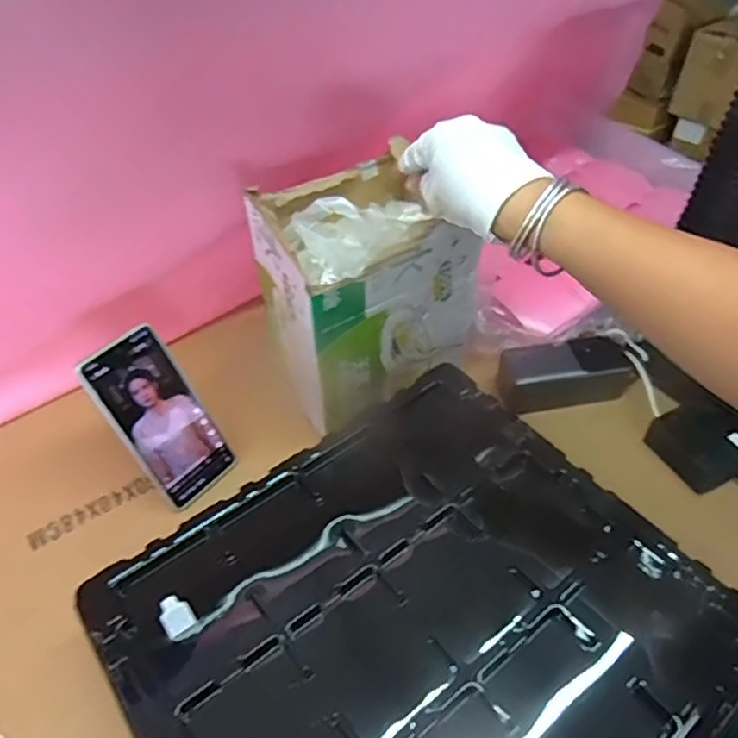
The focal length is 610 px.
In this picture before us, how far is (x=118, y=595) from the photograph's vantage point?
18.06 inches

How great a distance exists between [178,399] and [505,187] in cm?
35.0

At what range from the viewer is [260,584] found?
0.466 m

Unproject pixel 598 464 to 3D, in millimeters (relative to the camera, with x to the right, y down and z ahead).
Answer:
(236, 98, 630)

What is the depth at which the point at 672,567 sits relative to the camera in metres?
0.455

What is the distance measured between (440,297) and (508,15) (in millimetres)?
422

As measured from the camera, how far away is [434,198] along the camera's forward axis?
0.462 meters

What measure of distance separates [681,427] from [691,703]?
278mm

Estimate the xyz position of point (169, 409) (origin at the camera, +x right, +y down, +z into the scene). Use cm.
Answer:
(-18.7, 3.8, 57.6)

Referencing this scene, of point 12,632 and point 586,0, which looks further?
point 586,0

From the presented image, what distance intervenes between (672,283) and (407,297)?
0.233 metres

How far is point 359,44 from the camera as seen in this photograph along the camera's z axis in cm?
70.7

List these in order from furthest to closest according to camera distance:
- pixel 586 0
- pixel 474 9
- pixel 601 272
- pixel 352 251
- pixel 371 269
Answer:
pixel 586 0
pixel 474 9
pixel 352 251
pixel 371 269
pixel 601 272

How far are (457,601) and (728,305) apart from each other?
0.346 m

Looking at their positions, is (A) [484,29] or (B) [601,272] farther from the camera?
(A) [484,29]

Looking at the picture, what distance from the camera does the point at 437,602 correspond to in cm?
56.4

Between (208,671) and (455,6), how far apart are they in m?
0.737

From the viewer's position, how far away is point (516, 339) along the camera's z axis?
0.661m

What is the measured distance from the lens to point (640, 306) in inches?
16.04

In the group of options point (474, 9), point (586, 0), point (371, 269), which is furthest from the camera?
point (586, 0)

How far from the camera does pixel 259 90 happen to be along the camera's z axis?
0.685 metres

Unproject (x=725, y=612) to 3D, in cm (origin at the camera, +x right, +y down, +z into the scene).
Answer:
(24.9, 17.0, 43.0)
